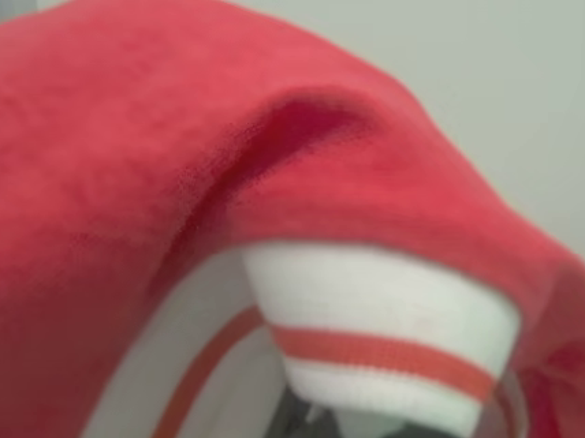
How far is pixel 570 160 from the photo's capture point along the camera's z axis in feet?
2.561

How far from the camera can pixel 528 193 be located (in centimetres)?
77.1

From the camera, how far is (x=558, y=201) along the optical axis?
79.5cm

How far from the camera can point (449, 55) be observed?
68.3 centimetres

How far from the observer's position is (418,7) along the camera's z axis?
65.9cm

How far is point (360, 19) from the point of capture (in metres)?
0.643
